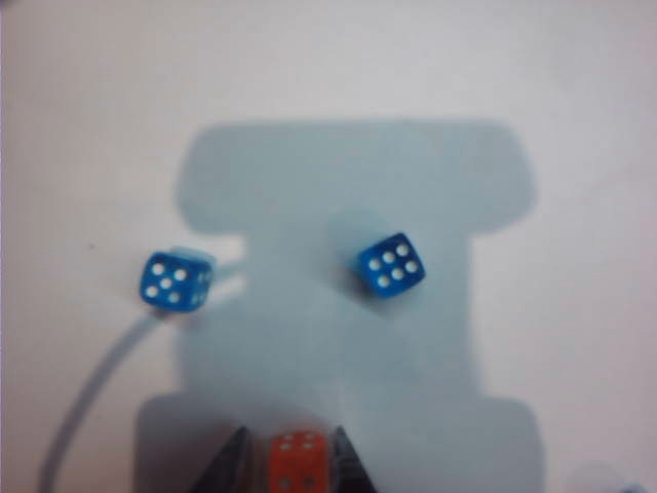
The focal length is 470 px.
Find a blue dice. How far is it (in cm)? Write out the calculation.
Position in the image: (391, 267)
Edges: (365, 279), (417, 253)
Span in pixels = √((417 − 365)² + (279 − 253)²) = 58 px
True span ≈ 1.2 cm
Distance from the camera = focal length × true span ÷ span in pixels = 470 × 1.2 ÷ 58 = 9.7 cm
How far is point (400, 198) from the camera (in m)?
0.111
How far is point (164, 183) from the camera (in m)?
0.112
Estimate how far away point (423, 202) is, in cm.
11.0
